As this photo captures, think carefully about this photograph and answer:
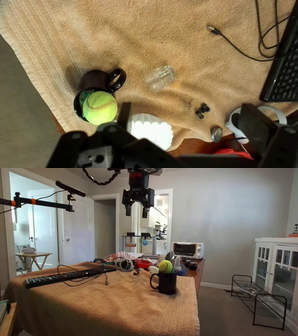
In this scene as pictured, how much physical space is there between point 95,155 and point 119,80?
0.296 m

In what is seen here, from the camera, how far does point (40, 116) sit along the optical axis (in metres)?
1.322

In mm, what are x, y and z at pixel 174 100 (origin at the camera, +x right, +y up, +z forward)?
(64, -42, 516)

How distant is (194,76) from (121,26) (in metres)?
0.218

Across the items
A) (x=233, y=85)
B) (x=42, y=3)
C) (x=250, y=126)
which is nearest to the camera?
(x=250, y=126)

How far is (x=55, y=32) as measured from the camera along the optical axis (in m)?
0.412

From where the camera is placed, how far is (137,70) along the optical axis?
0.471 m

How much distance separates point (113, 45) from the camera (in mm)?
438

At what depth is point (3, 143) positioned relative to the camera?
1360 millimetres

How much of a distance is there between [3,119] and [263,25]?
1.504 metres

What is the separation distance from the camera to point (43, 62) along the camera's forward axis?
0.431 m

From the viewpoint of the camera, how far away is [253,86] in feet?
1.808

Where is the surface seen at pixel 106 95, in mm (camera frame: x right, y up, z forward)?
(-78, -22, 365)

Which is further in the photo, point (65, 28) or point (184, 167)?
point (65, 28)

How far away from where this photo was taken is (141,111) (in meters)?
0.509

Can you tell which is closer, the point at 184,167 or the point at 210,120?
the point at 184,167

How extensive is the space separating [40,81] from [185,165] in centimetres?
45.0

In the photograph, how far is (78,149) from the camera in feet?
0.312

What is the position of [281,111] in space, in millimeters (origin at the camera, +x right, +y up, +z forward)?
(371, -78, 564)

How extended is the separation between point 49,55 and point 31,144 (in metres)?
1.250

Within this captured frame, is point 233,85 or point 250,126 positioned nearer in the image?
point 250,126

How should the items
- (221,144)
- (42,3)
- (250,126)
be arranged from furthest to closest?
(221,144) > (42,3) > (250,126)

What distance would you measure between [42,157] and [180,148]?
1.286 metres
